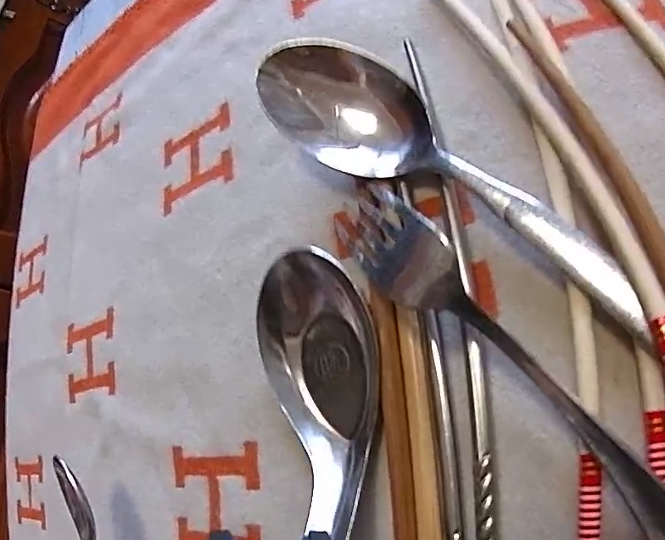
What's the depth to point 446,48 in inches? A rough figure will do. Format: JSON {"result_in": 7}
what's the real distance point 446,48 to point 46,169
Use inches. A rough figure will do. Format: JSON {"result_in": 12}
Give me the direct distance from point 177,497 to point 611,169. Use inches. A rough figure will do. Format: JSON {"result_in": 7}
